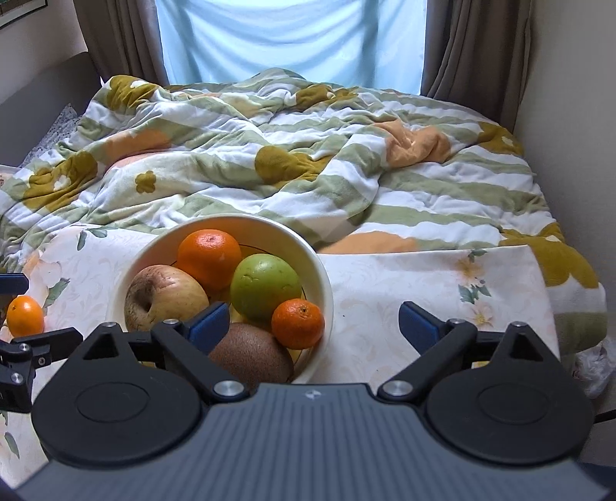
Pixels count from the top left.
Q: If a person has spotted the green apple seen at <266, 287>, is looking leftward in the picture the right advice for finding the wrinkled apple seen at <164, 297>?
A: Yes.
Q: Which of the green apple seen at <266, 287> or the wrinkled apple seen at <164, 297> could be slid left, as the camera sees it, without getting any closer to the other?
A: The wrinkled apple.
